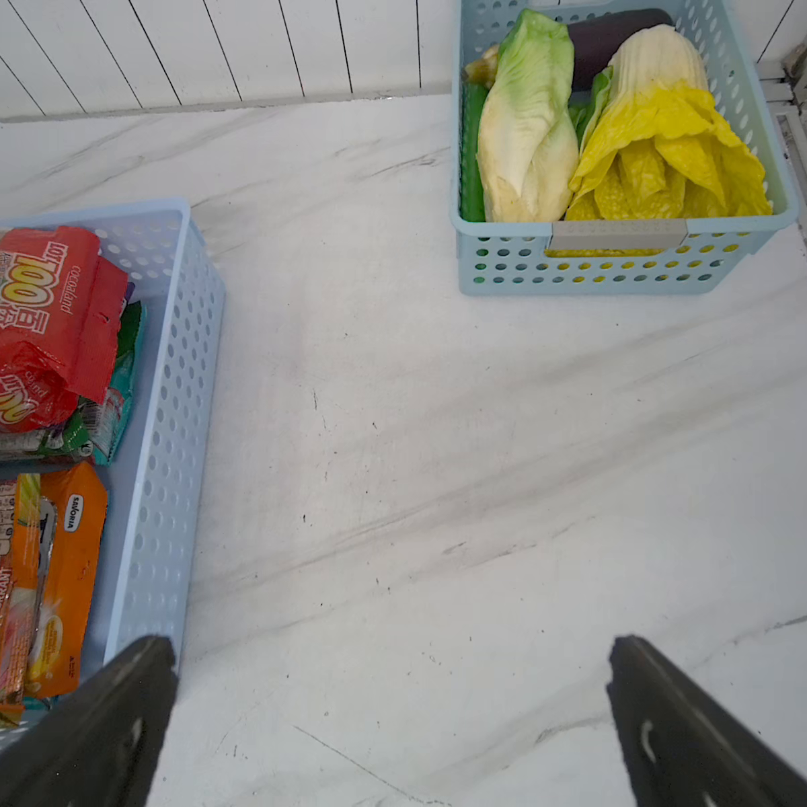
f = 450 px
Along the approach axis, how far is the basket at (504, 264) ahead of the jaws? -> Approximately 0.275 metres.
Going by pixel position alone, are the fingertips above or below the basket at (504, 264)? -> Below.
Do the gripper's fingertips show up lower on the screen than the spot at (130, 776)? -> No.
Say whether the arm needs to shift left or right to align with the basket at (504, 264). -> Right.
